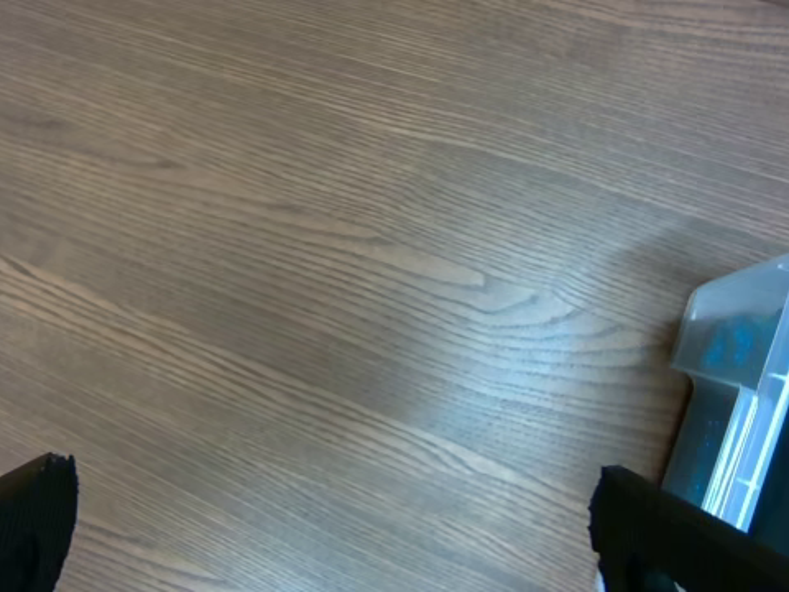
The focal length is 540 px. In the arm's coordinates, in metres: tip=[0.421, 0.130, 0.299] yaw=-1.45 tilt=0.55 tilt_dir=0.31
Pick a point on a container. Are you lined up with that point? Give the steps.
Container: pixel (773, 311)
Where the gripper would land: (375, 379)
Error right in the picture ≈ 0.201 m
Error up in the picture ≈ 0.044 m
Picture right, in the arm's axes = (cos(yaw), sin(yaw)) = (cos(-1.45), sin(-1.45)) = (0.121, -0.993)
Picture up, in the arm's axes = (-sin(yaw), cos(yaw)) = (0.993, 0.121)
Move = error right × picture right + error up × picture up = 0.201 × (0.121, -0.993) + 0.044 × (0.993, 0.121) = (0.068, -0.194) m
Target = tip + move = (0.421, 0.130) + (0.068, -0.194) = (0.489, -0.064) m
Distance to move = √(0.068² + (-0.194)²) = 0.206 m
Lined up (within 0.02 m)? 0.206 ≥ 0.02, so no
